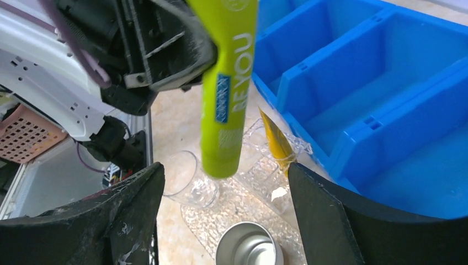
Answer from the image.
Still short of the yellow tube at <226, 16> after the jaws advance 4 centimetres straight ahead? (Y/N)

N

